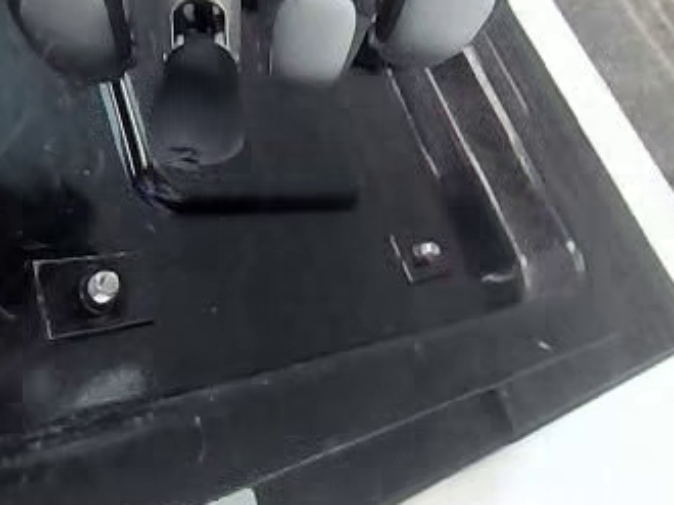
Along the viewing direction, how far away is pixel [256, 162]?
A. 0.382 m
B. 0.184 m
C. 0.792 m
B. 0.184 m
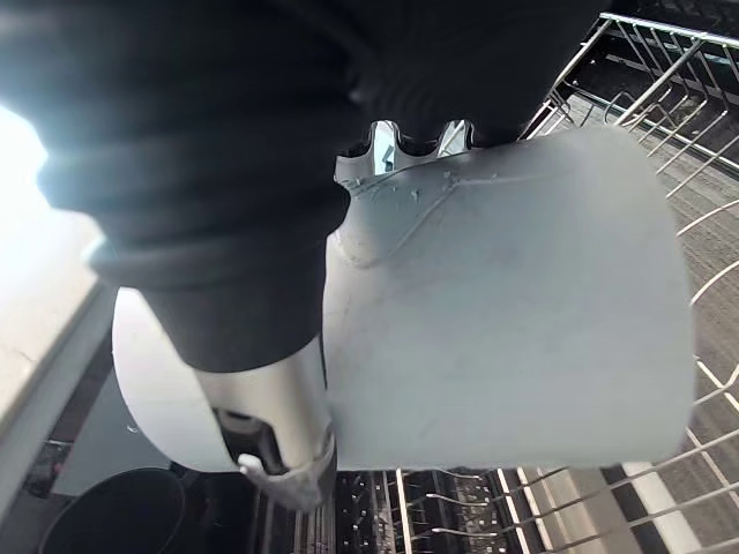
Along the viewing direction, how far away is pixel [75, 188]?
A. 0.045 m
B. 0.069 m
A. 0.045 m
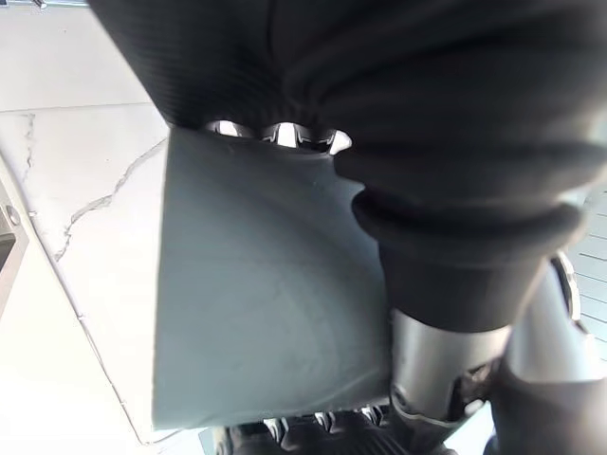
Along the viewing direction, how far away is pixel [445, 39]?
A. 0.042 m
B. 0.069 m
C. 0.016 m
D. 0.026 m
A. 0.042 m
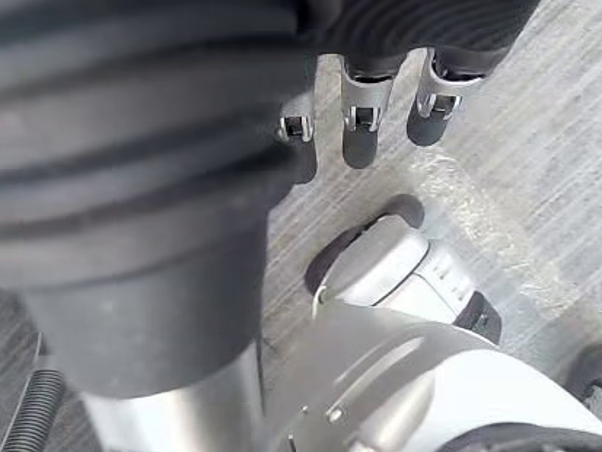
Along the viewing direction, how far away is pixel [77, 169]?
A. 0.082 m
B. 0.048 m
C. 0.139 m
B. 0.048 m
